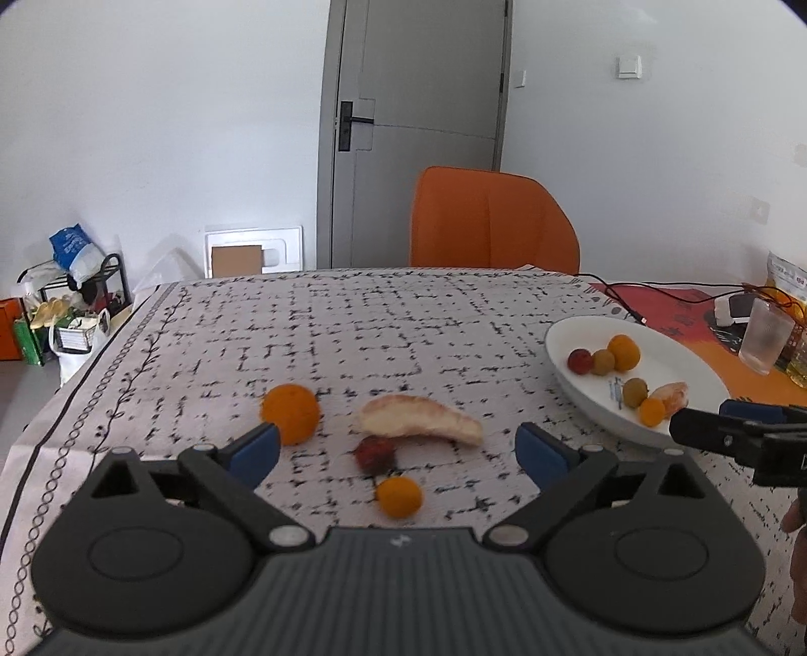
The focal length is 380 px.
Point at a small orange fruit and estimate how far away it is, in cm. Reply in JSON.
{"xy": [290, 406], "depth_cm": 23.3}
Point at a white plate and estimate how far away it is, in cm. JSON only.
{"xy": [665, 363], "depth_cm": 33.7}
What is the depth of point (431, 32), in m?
1.312
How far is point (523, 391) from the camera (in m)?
0.314
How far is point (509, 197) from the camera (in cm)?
86.9
